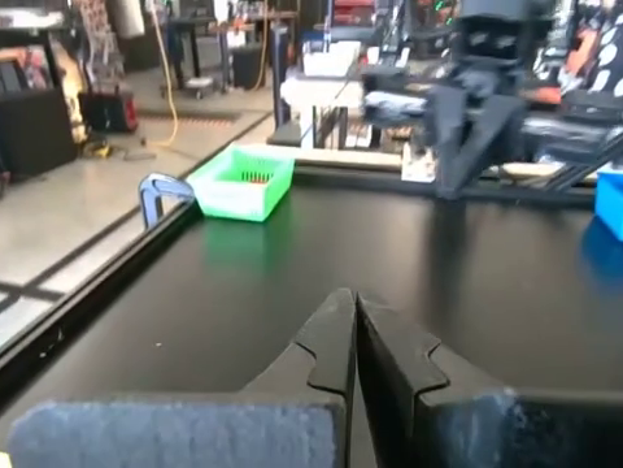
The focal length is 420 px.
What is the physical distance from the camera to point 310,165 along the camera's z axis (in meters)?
0.73

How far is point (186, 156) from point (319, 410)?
3.71 m

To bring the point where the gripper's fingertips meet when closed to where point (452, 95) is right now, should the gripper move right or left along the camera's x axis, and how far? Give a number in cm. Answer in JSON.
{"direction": "right", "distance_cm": 8.9}

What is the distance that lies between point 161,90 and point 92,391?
5.32 m

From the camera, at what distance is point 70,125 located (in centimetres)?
343.2

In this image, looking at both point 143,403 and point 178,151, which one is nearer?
point 143,403

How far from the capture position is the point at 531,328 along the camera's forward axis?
1.223 feet

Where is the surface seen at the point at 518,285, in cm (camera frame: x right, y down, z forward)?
(21.6, 5.3, 43.2)

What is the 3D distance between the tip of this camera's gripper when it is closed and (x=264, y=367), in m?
0.25

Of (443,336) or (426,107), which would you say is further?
(443,336)

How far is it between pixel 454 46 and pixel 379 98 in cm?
6.9

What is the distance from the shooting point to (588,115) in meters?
0.29

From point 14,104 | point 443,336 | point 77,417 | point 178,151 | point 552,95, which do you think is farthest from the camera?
point 178,151

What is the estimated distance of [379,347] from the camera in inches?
3.06

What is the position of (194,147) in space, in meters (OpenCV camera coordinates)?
(-1.034, -0.761, 3.728)

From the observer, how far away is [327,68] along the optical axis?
1735mm

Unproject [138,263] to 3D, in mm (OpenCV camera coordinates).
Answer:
(-192, 32, 470)

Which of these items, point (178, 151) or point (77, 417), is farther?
point (178, 151)

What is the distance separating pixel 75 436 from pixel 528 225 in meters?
0.60

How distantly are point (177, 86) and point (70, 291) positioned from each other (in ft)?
16.89

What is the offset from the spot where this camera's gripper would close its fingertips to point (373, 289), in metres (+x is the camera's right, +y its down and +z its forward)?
(0.051, 0.036, 0.319)

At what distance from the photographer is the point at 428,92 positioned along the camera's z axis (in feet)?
1.02

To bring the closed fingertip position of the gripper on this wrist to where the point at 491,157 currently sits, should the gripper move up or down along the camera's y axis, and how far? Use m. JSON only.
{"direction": "up", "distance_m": 0.075}

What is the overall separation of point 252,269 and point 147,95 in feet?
17.19

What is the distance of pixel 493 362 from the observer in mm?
338

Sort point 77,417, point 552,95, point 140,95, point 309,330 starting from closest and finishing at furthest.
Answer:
point 77,417 → point 309,330 → point 552,95 → point 140,95

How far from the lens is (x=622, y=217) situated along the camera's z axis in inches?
19.67
